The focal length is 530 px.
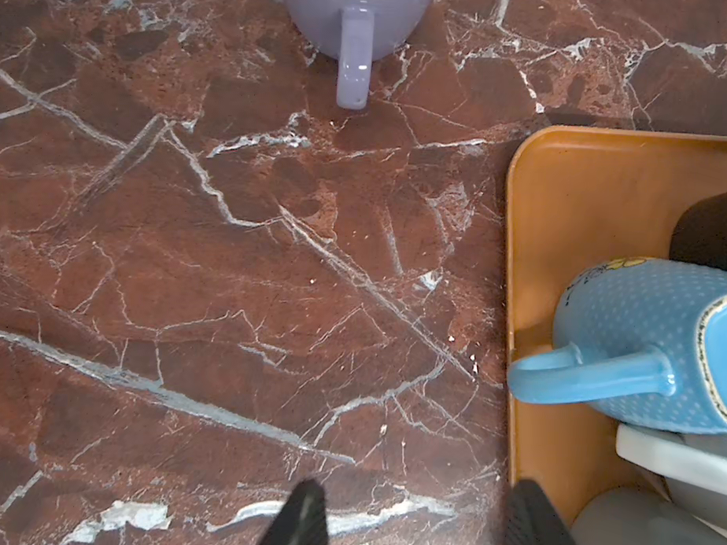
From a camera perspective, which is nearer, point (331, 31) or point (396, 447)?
point (331, 31)

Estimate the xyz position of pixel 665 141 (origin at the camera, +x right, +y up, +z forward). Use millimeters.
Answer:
(187, 76, 303)

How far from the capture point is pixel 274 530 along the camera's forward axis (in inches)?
3.41

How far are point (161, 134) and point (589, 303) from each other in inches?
9.63

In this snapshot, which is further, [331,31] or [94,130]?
[94,130]

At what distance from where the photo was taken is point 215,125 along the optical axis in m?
0.299

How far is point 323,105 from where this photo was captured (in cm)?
30.2

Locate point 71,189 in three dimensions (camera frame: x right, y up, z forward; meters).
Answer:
(-0.151, 0.043, 0.294)

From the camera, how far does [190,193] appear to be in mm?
297

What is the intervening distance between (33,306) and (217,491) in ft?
0.420

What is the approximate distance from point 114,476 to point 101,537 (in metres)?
0.026

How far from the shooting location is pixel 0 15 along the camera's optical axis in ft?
0.968

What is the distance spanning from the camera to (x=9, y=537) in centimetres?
28.7

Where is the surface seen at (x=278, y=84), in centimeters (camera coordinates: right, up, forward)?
(-4.8, 10.2, 30.2)

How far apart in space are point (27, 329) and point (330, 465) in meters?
0.167

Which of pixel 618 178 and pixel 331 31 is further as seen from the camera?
pixel 618 178

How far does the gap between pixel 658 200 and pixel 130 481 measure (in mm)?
327

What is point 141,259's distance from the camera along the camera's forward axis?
29.4cm

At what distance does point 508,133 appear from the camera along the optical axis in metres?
0.308

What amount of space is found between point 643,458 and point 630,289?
0.265 feet

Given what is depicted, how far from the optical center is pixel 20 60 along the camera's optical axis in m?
0.295
